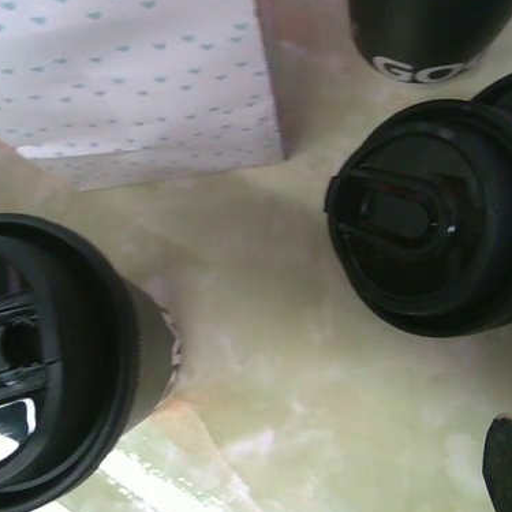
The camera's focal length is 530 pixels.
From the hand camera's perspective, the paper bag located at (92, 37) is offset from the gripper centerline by 6.1cm up.
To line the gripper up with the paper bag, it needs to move 3.6cm left.
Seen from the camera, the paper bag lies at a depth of 14.8cm.
